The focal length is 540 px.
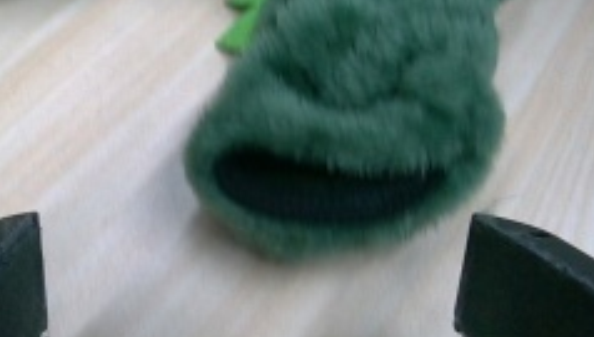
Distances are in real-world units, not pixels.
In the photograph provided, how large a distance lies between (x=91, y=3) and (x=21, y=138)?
0.052 meters

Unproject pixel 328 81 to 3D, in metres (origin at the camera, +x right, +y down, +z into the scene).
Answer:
(0.006, -0.018, 0.118)

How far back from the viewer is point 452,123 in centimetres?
11.6

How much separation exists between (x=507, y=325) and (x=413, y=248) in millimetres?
48

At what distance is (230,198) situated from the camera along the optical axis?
0.112 metres

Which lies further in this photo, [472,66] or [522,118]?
[522,118]

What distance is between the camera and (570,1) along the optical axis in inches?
7.58

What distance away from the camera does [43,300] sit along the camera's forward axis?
3.25 inches

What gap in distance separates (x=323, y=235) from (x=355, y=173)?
0.047ft

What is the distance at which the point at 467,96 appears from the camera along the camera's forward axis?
118 millimetres

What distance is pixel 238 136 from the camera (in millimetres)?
111

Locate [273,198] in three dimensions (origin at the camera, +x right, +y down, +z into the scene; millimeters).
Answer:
(-5, 6, 112)

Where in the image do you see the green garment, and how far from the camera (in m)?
(350, 148), 0.112 m

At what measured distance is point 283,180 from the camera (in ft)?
0.372

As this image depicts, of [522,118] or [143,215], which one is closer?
[143,215]

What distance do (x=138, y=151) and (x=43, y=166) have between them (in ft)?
0.079

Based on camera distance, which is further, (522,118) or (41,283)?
(522,118)

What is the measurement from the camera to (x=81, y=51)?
149 mm
